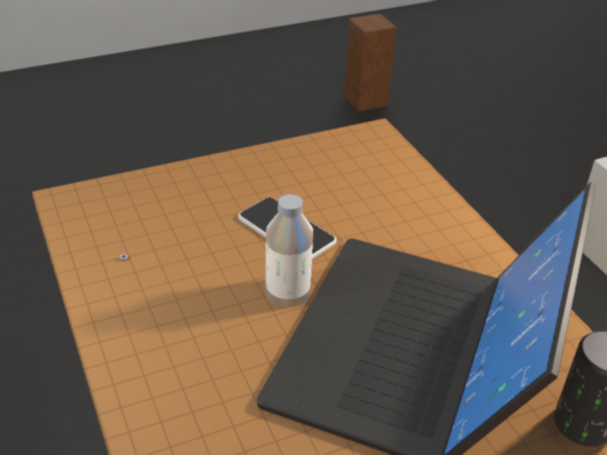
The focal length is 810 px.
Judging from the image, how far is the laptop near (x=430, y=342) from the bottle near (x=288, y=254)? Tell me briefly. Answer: Best guess: 20.6 centimeters.
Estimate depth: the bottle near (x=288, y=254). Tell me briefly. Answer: Depth: 99.8 centimeters.
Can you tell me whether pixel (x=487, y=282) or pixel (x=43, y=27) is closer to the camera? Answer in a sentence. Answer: Pixel (x=487, y=282) is the nearer one.
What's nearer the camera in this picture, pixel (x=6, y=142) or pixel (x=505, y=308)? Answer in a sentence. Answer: Pixel (x=505, y=308) sits closer.
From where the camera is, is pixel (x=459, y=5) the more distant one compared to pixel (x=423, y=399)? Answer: yes
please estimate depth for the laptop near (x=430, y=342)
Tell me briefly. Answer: About 99.7 centimeters.
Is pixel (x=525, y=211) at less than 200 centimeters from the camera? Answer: no
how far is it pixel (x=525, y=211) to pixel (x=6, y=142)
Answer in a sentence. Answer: I get 193.2 centimeters.
